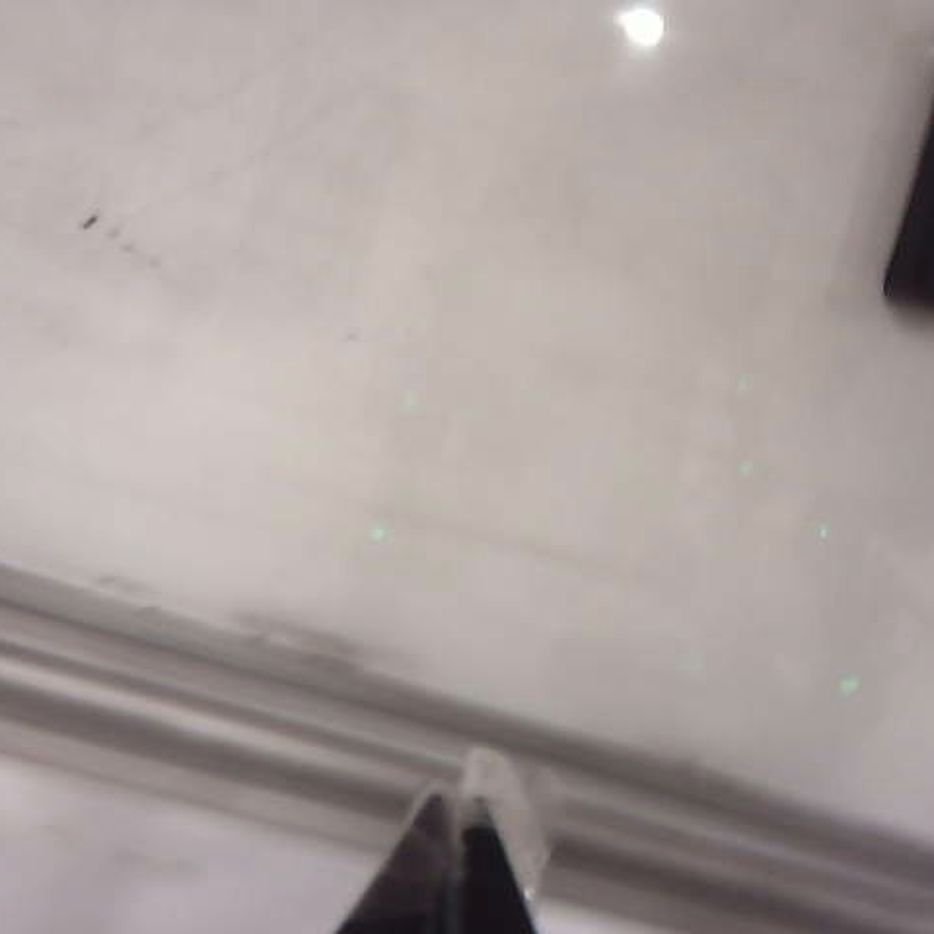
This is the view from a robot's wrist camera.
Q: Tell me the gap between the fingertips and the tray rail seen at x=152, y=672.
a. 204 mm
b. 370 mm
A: b.
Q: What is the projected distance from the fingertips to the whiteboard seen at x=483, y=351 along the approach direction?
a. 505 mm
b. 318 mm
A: b.
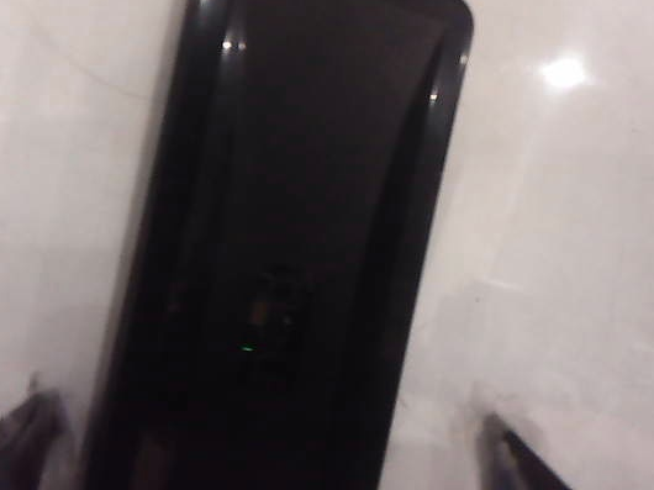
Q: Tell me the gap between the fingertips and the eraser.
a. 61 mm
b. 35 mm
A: b.
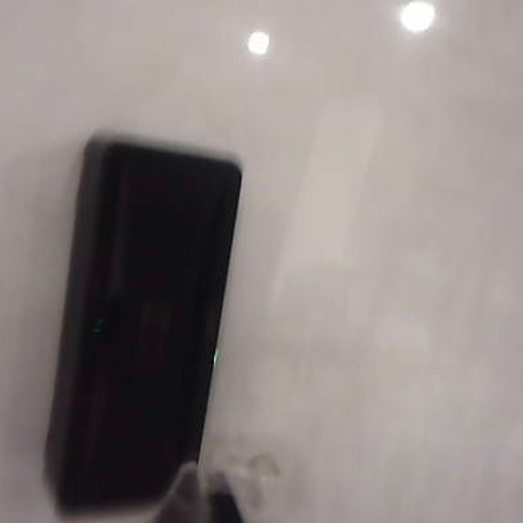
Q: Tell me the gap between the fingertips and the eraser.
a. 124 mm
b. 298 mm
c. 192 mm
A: a.
